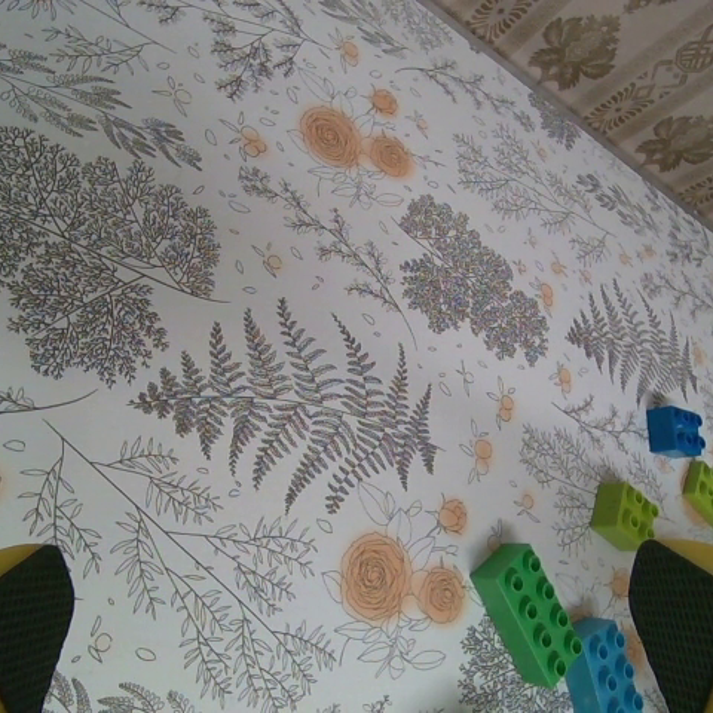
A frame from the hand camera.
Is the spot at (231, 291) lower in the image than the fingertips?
No
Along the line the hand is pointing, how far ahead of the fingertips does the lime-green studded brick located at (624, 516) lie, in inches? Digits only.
8.0
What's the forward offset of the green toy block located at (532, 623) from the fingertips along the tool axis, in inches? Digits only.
5.3
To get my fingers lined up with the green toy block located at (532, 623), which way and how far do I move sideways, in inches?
right: 3.8
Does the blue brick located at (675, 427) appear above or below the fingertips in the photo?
Above
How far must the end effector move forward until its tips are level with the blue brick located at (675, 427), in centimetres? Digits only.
27.2
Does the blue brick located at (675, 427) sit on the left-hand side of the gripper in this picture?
No
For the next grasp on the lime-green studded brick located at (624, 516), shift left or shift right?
right
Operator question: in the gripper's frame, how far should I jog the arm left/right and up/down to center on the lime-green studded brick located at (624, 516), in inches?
right: 6.7 and down: 6.6
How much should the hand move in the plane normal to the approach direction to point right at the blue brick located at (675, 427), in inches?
right: 9.2 and down: 5.8
